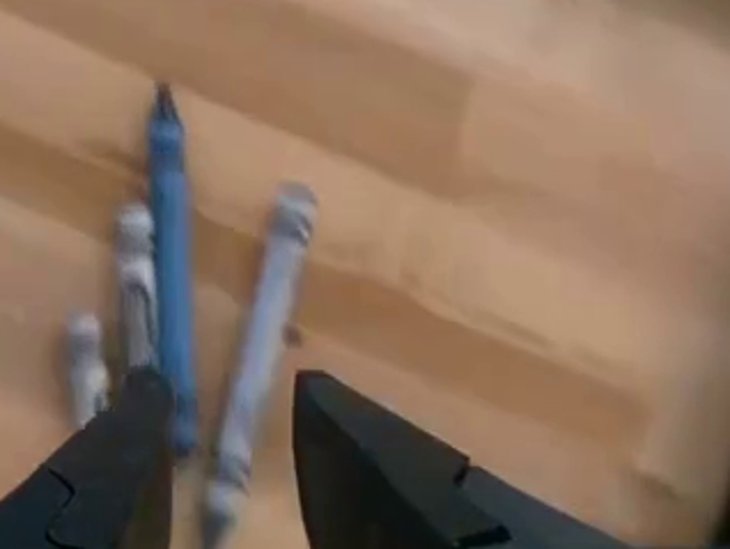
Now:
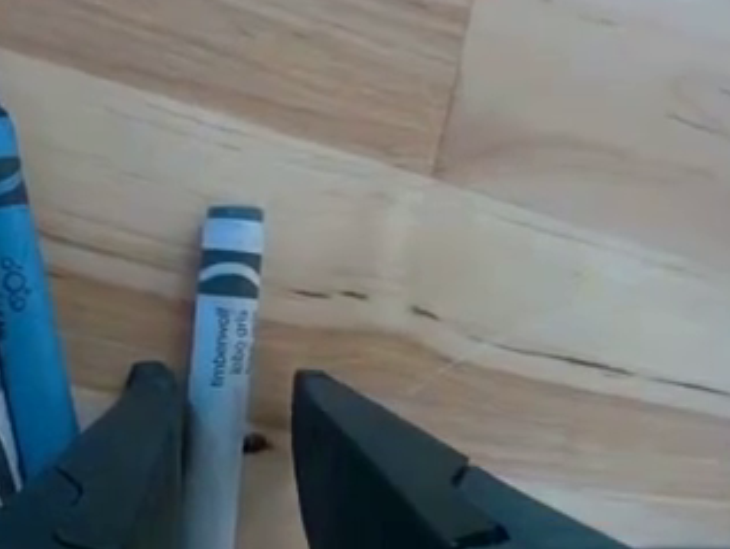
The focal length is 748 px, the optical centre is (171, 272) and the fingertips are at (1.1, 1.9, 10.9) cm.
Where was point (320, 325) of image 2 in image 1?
[345, 272]
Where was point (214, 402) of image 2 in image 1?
[272, 299]
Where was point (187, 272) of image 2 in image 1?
[268, 225]
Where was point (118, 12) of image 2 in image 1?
[249, 77]
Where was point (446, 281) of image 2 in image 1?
[431, 261]
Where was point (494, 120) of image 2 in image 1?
[476, 168]
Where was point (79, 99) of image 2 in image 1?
[221, 122]
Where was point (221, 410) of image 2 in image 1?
[275, 308]
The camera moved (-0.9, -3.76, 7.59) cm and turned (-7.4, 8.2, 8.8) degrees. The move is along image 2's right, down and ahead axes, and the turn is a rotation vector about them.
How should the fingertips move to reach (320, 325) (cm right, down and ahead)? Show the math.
Match in image 1: (345, 272)
Lens distortion: small
With the camera's turn undone = (345, 272) rotated by (7.4, -8.2, -8.8) degrees = (227, 158)
Parallax in y = 158 - 325 = -167 px
Pixels from centre = 158 - 272 = -114 px
Depth = (focal length * move down - pixels from centre * move ahead) / parallax = (748 * (-3.76) - (-114) * 7.59) / (-167) = (-2812.48 - (-865.26)) / (-167) = -1947.22 / (-167) = 11.7 cm
Right of the camera = (x - centre x) * depth / focal length = (320 - 171) * 11.7 / 748 = 2.3 cm
Down from the camera = (y - centre y) * depth / focal length = (325 - 272) * 11.7 / 748 = 0.8 cm
From the fingertips = (right, down, depth) - fingertips = (2.3, 0.8, 11.7) - (1.1, 1.9, 10.9) = (1.2, -1.1, 0.8) cm
Between the fingers? maybe
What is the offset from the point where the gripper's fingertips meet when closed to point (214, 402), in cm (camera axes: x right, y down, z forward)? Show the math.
Match in image 1: (272, 299)
Lens distortion: small
With the camera's turn undone = (272, 299) rotated by (7.4, -8.2, -8.8) degrees = (160, 195)
Parallax in y = 195 - 402 = -207 px
Pixels from centre = 195 - 272 = -77 px
Depth = (focal length * move down - pixels from centre * move ahead) / parallax = (748 * (-3.76) - (-77) * 7.59) / (-207) = (-2812.48 - (-584.43)) / (-207) = -2228.05 / (-207) = 10.8 cm
Right of the camera = (x - centre x) * depth / focal length = (214 - 171) * 10.8 / 748 = 0.6 cm
Down from the camera = (y - centre y) * depth / focal length = (402 - 272) * 10.8 / 748 = 1.9 cm
From the fingertips = (right, down, depth) - fingertips = (0.6, 1.9, 10.8) - (1.1, 1.9, 10.9) = (-0.5, 0.0, -0.1) cm
Between the fingers? yes
